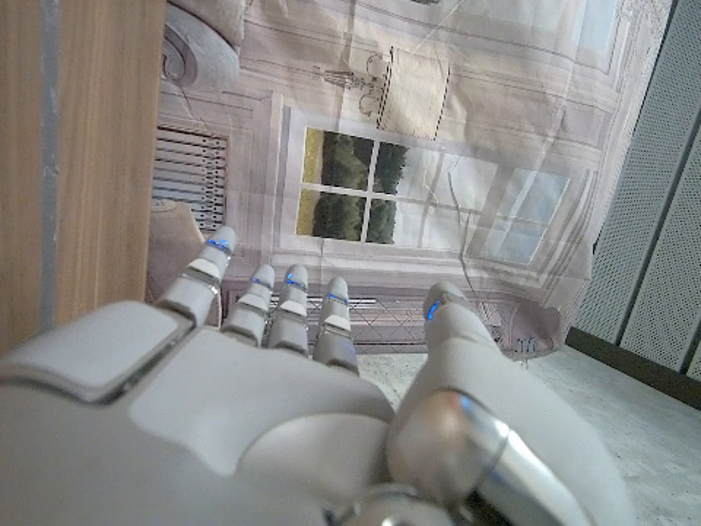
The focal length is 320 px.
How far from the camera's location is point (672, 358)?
44.87 inches

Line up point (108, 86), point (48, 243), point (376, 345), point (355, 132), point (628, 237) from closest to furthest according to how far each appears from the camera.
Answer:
1. point (48, 243)
2. point (108, 86)
3. point (355, 132)
4. point (376, 345)
5. point (628, 237)

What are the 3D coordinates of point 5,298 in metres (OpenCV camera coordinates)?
(-0.208, 0.020, 0.181)

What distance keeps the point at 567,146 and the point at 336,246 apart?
0.445 meters

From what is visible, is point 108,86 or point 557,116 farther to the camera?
point 557,116

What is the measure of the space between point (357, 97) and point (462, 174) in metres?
0.234

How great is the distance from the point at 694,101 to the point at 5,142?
1.743 m

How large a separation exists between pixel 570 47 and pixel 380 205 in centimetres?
38.0

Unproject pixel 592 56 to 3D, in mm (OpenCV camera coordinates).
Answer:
(404, -320, 589)

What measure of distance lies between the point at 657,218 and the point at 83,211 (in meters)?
1.628

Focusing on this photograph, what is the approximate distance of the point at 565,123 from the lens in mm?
605

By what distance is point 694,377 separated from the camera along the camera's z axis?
3.564ft

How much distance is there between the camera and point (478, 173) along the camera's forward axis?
0.624 m

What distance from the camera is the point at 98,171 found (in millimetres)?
281

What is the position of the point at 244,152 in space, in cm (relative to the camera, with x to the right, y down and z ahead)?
(-16.8, -15.9, 50.5)

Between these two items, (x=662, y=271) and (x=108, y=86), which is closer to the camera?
(x=108, y=86)

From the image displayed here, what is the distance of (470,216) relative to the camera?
0.656 m

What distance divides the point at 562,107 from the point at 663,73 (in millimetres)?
1103

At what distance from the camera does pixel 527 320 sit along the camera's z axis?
78.2 cm

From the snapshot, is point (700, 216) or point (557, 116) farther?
point (700, 216)

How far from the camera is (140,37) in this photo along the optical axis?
346mm

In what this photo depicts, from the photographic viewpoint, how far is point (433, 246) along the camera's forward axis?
66.6 centimetres

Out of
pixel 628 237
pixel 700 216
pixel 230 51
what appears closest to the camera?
pixel 230 51
